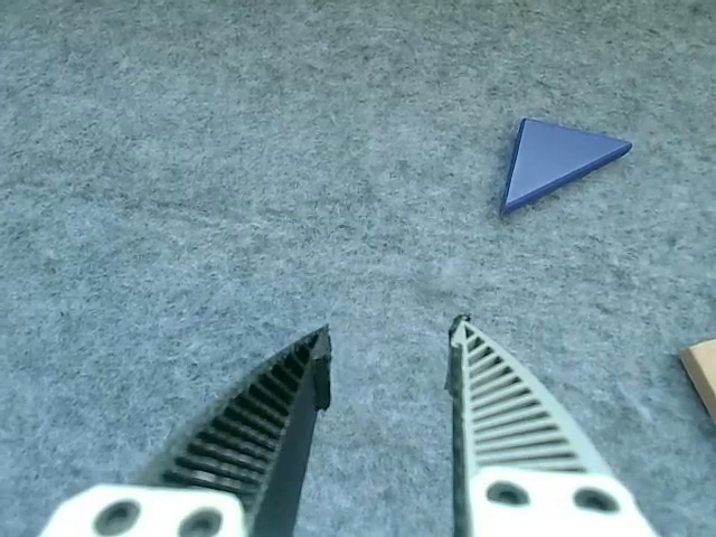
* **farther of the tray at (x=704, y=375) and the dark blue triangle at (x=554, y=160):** the dark blue triangle
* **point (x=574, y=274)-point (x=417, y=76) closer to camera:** point (x=574, y=274)
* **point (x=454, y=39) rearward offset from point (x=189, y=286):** 5 centimeters
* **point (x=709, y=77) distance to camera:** 24 centimeters
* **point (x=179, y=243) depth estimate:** 22 centimeters
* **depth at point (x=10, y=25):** 28 centimeters
